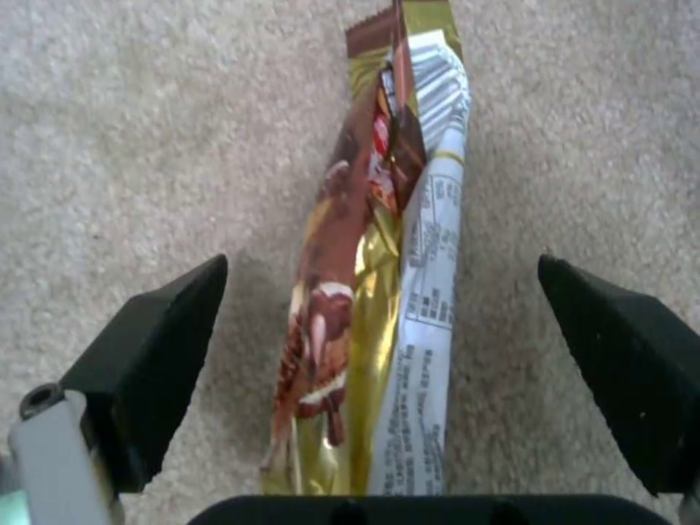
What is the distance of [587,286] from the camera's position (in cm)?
9.8

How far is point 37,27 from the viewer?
5.99 inches

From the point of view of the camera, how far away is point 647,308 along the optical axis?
8.7cm

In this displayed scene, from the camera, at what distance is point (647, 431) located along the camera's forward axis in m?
0.08

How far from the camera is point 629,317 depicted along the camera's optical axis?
0.280ft

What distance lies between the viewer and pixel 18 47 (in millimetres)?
150

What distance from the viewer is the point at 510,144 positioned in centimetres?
14.3

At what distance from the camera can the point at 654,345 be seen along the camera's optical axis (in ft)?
0.26

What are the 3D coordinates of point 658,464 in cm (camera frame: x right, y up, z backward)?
(6.6, -3.3, -7.5)

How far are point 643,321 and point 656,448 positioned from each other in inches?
0.84

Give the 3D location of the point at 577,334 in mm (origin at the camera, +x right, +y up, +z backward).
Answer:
(66, -16, -102)
